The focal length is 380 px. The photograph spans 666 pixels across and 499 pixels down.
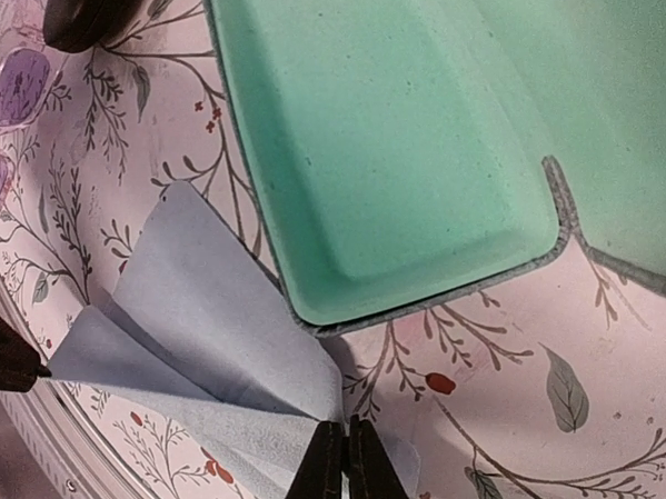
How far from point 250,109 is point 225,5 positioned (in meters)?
0.042

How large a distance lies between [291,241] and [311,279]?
0.011 metres

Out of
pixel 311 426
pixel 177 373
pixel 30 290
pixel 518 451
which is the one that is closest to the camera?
pixel 518 451

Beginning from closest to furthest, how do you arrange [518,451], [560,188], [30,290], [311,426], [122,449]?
[560,188] → [518,451] → [311,426] → [122,449] → [30,290]

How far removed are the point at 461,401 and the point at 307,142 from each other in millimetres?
83

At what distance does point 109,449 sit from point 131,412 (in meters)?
0.045

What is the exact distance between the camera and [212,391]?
0.404ft

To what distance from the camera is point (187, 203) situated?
4.92 inches

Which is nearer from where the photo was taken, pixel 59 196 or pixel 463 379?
pixel 463 379

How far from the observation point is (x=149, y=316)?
0.135 m

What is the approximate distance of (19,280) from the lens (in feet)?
0.630

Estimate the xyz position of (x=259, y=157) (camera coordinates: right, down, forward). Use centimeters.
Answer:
(-1.9, -2.4, 9.4)

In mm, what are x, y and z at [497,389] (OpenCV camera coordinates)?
(43, 37, 89)

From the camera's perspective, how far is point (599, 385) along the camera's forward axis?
0.078 metres

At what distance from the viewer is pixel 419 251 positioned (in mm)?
93

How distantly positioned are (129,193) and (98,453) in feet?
0.499

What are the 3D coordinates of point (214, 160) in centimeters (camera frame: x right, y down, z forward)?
(-4.0, -2.9, 12.0)

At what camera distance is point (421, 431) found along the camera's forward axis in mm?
98

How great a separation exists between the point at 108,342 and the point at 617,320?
181 mm

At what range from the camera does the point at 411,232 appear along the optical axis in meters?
0.093

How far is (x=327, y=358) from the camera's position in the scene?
106mm

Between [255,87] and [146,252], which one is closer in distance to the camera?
[255,87]

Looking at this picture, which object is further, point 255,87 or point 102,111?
point 102,111
